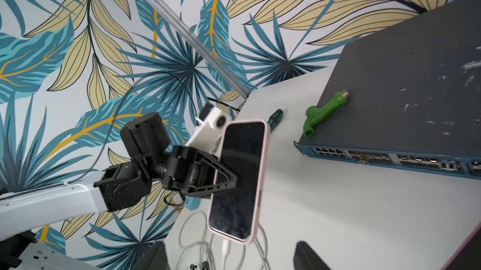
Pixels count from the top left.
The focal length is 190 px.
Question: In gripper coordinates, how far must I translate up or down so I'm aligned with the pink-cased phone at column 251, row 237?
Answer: 11.7 cm down

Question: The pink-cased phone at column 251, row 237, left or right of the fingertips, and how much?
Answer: 2.6 cm right

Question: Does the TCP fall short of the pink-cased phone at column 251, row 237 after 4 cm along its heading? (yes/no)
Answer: yes

